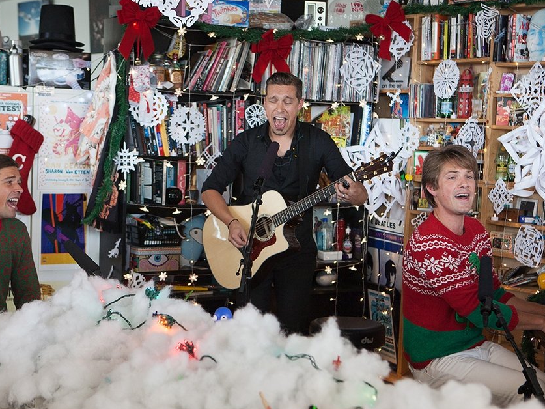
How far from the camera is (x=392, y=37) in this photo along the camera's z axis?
4.51 meters

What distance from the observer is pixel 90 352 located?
1.70m

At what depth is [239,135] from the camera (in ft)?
12.2

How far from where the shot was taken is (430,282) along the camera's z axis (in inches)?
98.8

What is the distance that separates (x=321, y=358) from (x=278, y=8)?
3.40 metres

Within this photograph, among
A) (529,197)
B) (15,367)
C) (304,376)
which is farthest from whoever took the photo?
(529,197)

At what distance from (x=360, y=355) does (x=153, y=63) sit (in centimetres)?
312

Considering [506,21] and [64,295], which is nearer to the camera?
[64,295]

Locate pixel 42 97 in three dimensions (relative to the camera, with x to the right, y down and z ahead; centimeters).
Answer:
(-125, -58, 416)

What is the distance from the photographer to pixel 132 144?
4255mm

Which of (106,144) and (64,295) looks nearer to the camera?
(64,295)

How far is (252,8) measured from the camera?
4505mm

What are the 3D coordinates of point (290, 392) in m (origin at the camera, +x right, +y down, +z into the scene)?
(0.03, 0.34, 1.41)

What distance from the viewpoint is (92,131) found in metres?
4.16

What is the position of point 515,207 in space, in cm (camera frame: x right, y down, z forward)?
(133, 2, 425)

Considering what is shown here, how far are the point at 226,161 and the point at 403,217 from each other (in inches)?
53.3

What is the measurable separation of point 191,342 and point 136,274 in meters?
2.63

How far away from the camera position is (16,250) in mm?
2912

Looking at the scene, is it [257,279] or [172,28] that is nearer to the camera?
[257,279]

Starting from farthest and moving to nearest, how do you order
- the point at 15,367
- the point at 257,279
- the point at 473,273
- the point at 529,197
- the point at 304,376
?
the point at 529,197 > the point at 257,279 > the point at 473,273 > the point at 15,367 > the point at 304,376

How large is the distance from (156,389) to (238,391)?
0.55 ft

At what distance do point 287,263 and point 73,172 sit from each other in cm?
148

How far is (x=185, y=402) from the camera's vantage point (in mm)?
1456
